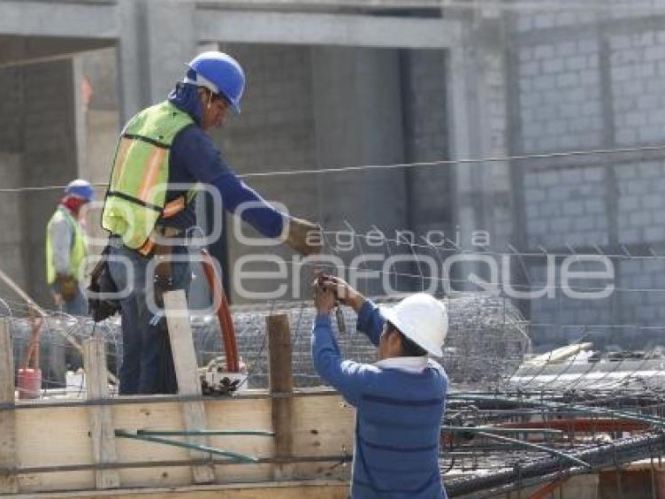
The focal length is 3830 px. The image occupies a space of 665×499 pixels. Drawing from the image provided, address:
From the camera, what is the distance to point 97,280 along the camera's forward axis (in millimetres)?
16733

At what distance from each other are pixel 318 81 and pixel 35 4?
10.8 metres

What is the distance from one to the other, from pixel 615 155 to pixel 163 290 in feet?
98.6

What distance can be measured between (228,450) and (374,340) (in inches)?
39.1

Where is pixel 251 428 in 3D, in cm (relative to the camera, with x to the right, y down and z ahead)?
(-33, 72, 1541)

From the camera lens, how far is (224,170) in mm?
15804

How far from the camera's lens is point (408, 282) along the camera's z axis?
4731cm

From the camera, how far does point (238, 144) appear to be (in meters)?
52.2

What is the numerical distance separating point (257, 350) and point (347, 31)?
1925cm

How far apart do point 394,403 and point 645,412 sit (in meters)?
5.04

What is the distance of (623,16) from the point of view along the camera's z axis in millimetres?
44973

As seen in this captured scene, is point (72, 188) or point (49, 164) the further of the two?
point (49, 164)

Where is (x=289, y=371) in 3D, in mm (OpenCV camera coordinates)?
(-173, 489, 15414)

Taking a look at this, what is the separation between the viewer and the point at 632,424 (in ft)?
57.5

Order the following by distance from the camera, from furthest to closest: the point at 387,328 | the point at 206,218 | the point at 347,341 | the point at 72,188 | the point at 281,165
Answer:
the point at 281,165 > the point at 206,218 > the point at 72,188 > the point at 347,341 > the point at 387,328

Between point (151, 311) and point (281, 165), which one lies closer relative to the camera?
point (151, 311)

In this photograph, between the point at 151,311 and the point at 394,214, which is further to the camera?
the point at 394,214

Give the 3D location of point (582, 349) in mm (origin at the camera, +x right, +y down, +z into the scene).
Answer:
(1915, 769, 29377)

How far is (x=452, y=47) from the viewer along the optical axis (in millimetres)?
45970

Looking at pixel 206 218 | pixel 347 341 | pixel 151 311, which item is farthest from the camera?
pixel 206 218

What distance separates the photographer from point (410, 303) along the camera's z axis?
13.4m

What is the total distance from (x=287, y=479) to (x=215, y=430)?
353 mm

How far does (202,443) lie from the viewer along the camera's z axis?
15359mm
